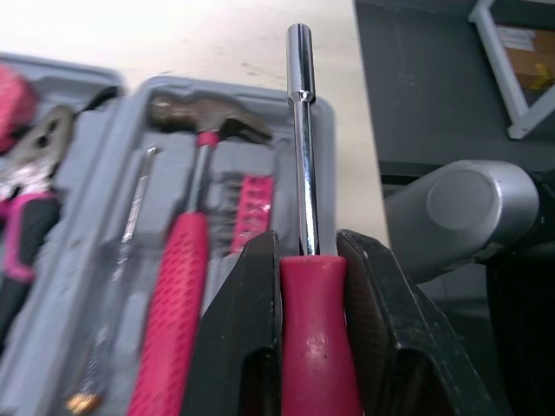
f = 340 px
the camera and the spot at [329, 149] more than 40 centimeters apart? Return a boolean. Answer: False
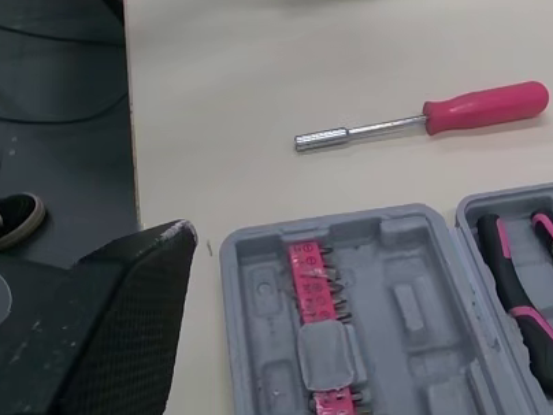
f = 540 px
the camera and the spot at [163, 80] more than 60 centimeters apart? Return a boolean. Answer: False
